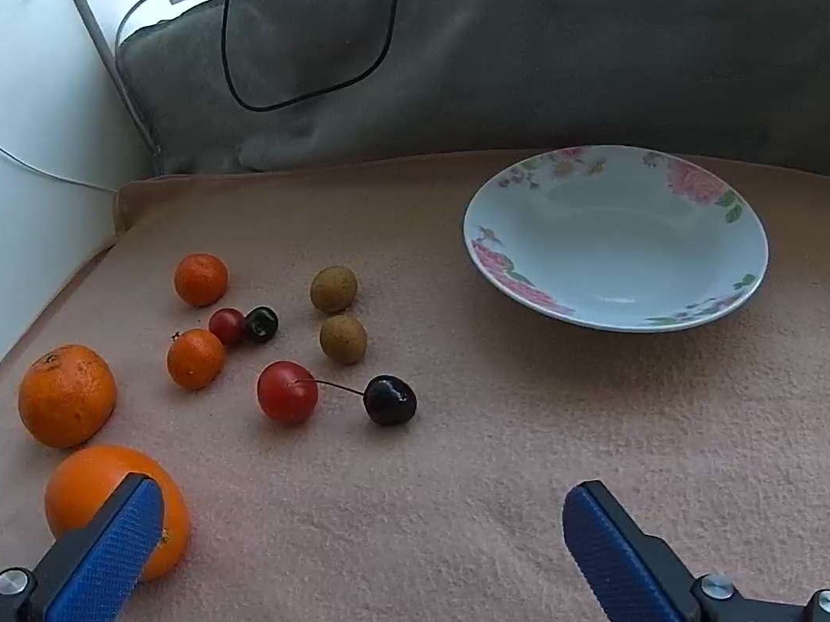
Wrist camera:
comparing the smaller red tomato at pixel [284, 388] and the large orange at pixel [66, 398], the one that's actually smaller is the smaller red tomato.
The side of the image the dark cherry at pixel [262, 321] must move toward to reach the large orange at pixel [66, 398] is the left.
To place the smaller red tomato at pixel [284, 388] at the large orange at pixel [66, 398], the robot would have to move it horizontally to the left in the image.
For the floral plate at pixel [598, 236] to get to the smaller red tomato at pixel [284, 388], it must be dragged across the image to the left.
Considering only the image's vertical axis, the way the smaller red tomato at pixel [284, 388] lies from the floral plate at pixel [598, 236] is down.
In this shot, the vertical image direction of the large orange at pixel [66, 398] with respect to the floral plate at pixel [598, 236] is down.
